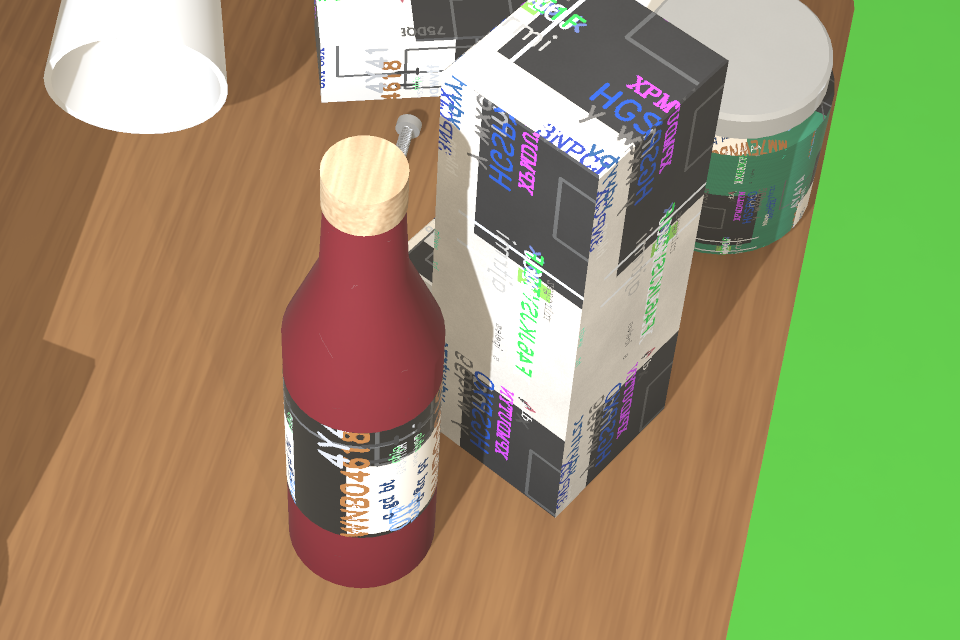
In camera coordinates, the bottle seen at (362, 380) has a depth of 88.8 centimetres.
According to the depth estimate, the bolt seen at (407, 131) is 113.4 centimetres from the camera.
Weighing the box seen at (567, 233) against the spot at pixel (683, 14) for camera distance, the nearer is the box seen at (567, 233).
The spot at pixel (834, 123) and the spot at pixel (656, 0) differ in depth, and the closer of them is the spot at pixel (656, 0).
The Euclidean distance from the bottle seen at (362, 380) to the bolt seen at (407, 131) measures 26.9 centimetres.
